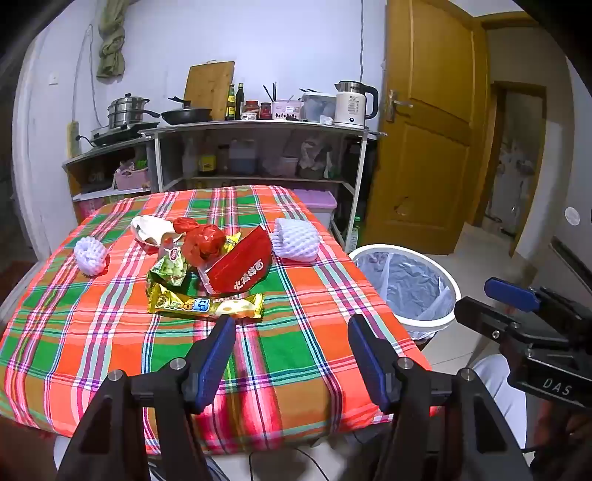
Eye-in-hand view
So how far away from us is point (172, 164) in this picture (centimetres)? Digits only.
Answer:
109.1
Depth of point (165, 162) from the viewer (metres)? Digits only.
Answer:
0.992
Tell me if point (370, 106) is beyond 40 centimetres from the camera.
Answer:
Yes
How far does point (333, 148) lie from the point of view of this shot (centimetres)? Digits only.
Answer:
128.7
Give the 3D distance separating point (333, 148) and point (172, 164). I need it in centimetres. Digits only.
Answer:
97.3
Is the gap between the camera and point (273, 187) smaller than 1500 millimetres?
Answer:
Yes
